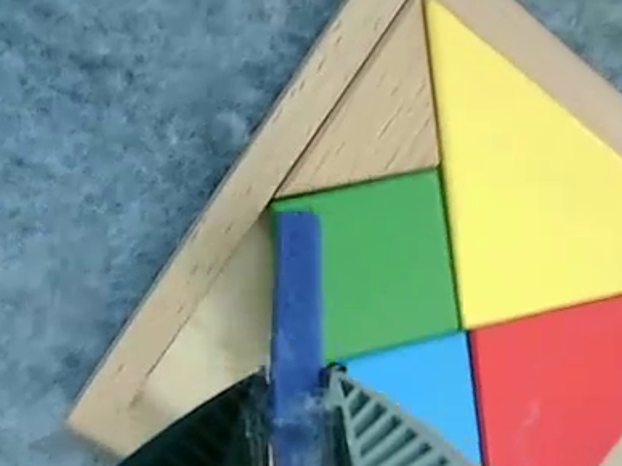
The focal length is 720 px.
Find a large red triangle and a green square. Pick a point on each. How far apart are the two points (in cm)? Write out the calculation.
Large red triangle: at (598, 386), depth: about 16.6 cm
Green square: at (382, 258), depth: about 15.0 cm
Gap across the image: about 5.9 cm
Depth gap = 16.6 - 15.0 = 1.6 cm
Distance = sqrt(gap across the image^2 + depth gap^2) = sqrt(5.9^2 + 1.6^2) = 6.1 cm
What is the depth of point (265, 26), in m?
0.145
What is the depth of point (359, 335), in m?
0.152
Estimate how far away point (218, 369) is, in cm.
15.5
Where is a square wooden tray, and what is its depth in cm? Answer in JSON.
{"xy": [249, 196], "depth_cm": 14.5}
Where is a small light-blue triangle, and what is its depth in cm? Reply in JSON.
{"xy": [430, 386], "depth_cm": 15.8}
